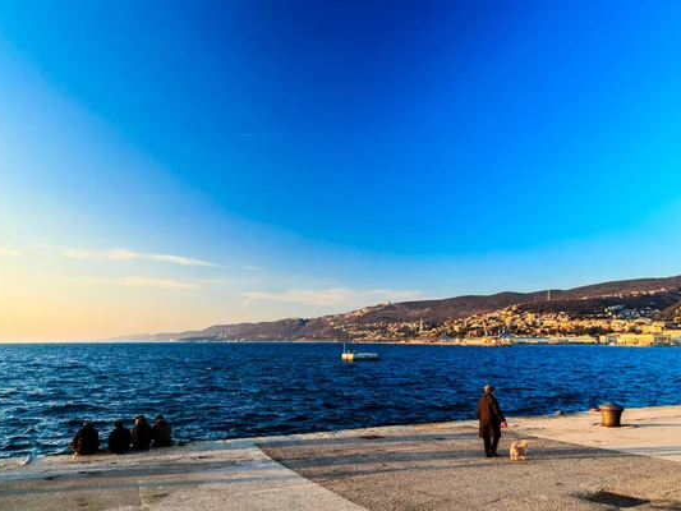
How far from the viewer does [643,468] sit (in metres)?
10.6

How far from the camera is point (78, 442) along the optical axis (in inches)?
499

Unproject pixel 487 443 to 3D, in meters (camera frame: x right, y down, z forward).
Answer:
(3.79, 4.89, 11.94)

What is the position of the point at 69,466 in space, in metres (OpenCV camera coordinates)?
(-6.42, 5.04, 11.16)

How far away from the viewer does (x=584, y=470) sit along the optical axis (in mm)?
10463

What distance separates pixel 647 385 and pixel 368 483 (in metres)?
56.5

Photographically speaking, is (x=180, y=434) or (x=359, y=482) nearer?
(x=359, y=482)

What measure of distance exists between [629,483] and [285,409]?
2693cm

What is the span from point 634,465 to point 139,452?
12555 mm

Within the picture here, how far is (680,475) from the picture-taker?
9823 millimetres

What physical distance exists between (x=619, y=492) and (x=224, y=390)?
4225 cm

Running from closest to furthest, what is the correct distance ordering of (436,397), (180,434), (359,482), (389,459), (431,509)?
(431,509) → (359,482) → (389,459) → (180,434) → (436,397)

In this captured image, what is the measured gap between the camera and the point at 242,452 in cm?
1263

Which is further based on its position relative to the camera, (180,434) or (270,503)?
(180,434)

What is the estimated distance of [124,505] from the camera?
8.26 meters

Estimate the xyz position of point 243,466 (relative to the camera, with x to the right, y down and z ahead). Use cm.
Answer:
(-230, 503, 1106)

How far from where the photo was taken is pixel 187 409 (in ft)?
111

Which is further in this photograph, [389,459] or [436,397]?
[436,397]

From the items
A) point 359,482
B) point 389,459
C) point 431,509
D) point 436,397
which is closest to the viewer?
point 431,509

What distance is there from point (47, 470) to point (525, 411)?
29.6 meters

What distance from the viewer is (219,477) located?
10134 mm

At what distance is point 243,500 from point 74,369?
273 feet

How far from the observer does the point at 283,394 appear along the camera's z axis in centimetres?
4274
